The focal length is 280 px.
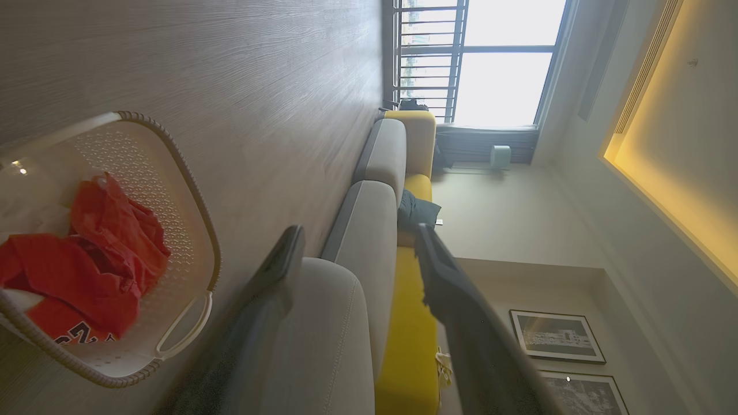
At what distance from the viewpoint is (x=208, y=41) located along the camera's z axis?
1.979 feet

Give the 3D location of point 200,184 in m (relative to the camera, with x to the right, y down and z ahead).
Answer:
(-0.363, -0.031, 0.614)

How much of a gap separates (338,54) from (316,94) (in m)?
0.436

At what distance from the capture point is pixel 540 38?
305.8 cm

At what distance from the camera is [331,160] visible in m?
1.527

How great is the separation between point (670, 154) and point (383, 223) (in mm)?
2365

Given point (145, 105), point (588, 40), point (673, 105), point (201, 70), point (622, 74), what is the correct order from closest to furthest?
point (145, 105), point (201, 70), point (673, 105), point (622, 74), point (588, 40)

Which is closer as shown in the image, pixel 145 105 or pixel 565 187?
pixel 145 105

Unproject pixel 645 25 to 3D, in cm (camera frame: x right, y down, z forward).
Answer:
(229.4, -143.4, 218.2)

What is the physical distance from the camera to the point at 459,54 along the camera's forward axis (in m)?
3.290

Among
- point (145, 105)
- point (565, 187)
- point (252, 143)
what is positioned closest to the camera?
point (145, 105)

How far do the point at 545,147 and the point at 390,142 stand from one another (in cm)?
234.5

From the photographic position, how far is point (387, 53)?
3232 mm

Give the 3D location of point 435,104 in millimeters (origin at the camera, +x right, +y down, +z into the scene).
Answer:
(871, -1228, 3655)

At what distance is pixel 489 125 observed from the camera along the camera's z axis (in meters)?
3.609

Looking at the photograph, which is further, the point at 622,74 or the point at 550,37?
the point at 550,37

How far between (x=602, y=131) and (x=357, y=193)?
2.634 meters

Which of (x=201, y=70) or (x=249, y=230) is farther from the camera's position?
(x=249, y=230)

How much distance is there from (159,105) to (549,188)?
12.401 ft

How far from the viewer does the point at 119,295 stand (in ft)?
1.059

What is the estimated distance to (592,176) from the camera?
2833 mm

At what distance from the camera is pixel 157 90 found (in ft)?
1.611

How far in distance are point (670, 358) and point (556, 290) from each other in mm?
872
